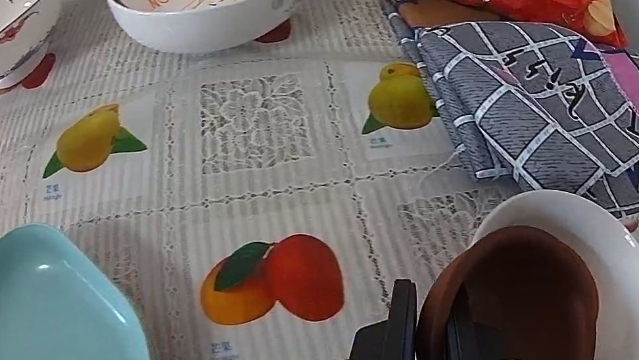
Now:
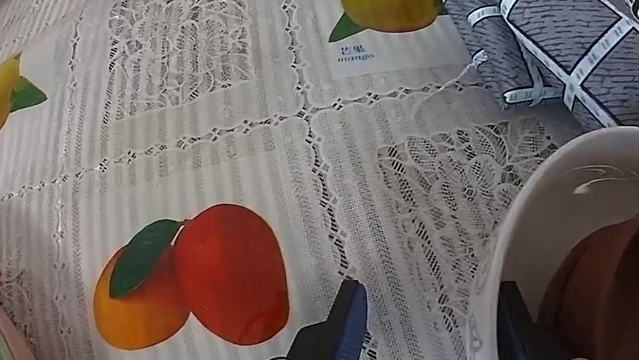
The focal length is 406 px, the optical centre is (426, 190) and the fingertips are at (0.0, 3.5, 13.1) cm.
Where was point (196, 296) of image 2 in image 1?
[281, 290]
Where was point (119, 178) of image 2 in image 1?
[220, 212]
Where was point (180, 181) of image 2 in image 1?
[268, 218]
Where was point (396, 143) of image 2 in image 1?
[408, 202]
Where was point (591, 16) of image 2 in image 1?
[530, 123]
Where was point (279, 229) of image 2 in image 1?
[337, 251]
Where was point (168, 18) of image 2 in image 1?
[246, 104]
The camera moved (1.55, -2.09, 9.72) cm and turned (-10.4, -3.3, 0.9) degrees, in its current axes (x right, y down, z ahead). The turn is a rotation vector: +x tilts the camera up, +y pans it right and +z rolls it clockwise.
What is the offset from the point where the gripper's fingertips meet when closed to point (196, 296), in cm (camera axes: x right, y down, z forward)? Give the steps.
In image 1: (281, 290)
Lens distortion: too large to triangulate
Estimated depth ≈ 12.6 cm
Right of the camera ≈ -8.3 cm
Down from the camera ≈ 3.8 cm
From the fingertips = (right, down, depth) - fingertips = (-8.3, 3.8, 12.6) - (0.0, 3.5, 13.1) = (-8.3, 0.3, -0.5) cm
Would the fingertips close on that exact spot? no
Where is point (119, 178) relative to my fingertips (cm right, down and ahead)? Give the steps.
In image 1: (220, 212)
Lens distortion: too large to triangulate
Estimated depth ≈ 13.4 cm
Right of the camera ≈ -12.8 cm
Down from the camera ≈ -0.5 cm
From the fingertips = (right, down, depth) - fingertips = (-12.8, -0.5, 13.4) - (0.0, 3.5, 13.1) = (-12.8, -4.0, 0.3) cm
Would the fingertips close on that exact spot? no
